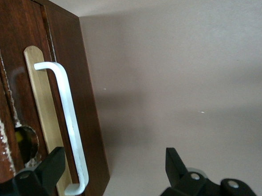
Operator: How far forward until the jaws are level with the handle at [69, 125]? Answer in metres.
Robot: 0.037 metres
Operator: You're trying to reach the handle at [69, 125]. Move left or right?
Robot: left
